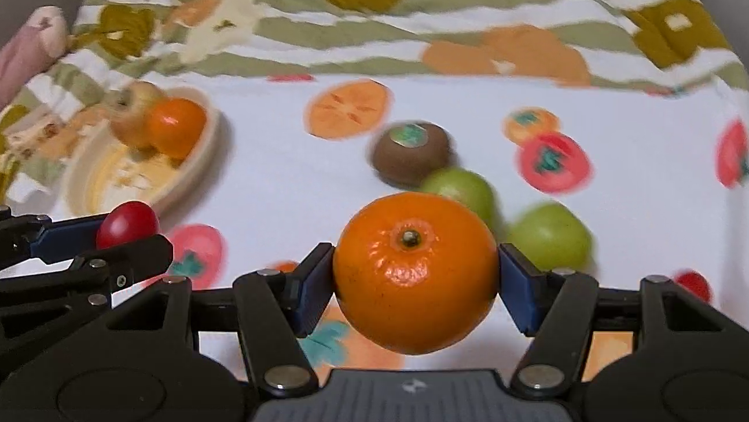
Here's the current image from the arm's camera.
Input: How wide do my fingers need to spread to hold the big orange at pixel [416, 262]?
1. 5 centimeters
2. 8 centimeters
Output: 1.
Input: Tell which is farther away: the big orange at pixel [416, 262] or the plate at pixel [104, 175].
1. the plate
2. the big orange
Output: 1.
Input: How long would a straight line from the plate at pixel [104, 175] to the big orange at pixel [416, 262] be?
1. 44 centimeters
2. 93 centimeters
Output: 1.
